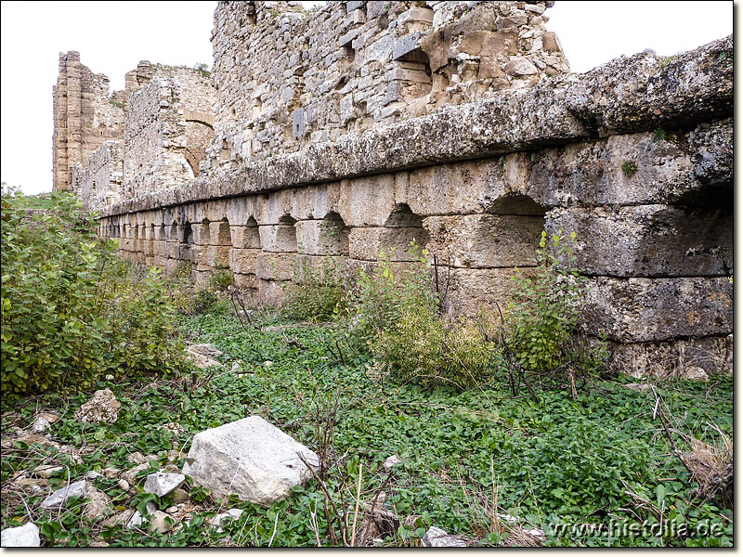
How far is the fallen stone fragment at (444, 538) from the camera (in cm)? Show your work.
Opposite edges: (422, 542), (466, 542)
True size ~ 17.6 cm
Size in pixels = 466 - 422 = 44 px
Focal length ~ 640 px
Depth = focal length * true size / size in pixels = 640 * 17.6 / 44 = 256.0 cm
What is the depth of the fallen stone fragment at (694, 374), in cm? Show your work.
Opposite edges: (683, 374), (708, 376)
True size ~ 16.2 cm
Size in pixels = sqrt((708 - 683)**2 + (376 - 374)**2) = 25 px
Depth = focal length * true size / size in pixels = 640 * 16.2 / 25 = 414.7 cm
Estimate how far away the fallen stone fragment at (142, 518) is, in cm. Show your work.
Opposite edges: (126, 527), (155, 505)
True size ~ 15.3 cm
Size in pixels = sqrt((155 - 126)**2 + (527 - 505)**2) = 36 px
Depth = focal length * true size / size in pixels = 640 * 15.3 / 36 = 272.0 cm
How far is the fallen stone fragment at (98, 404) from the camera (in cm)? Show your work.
Opposite edges: (75, 412), (119, 412)
True size ~ 25.4 cm
Size in pixels = 119 - 75 = 44 px
Depth = focal length * true size / size in pixels = 640 * 25.4 / 44 = 369.5 cm
